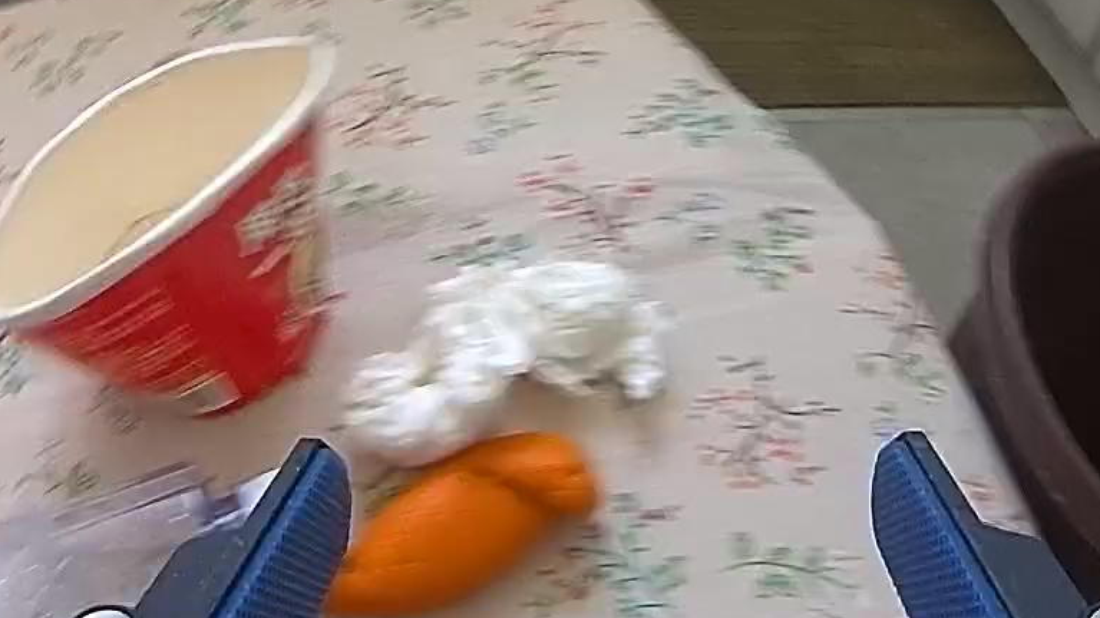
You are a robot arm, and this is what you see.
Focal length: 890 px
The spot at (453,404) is 3.7 cm above the work surface.
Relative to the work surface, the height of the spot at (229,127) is 7.6 cm.
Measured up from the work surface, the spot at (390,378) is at 2.7 cm.
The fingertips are 15.6 cm off the work surface.
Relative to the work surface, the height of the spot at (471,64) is 0.0 cm.
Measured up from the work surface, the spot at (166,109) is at 8.4 cm.
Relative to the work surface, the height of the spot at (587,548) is 0.0 cm.
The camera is 27.7 cm above the work surface.
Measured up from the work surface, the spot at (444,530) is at 2.4 cm.
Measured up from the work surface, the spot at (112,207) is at 7.7 cm.
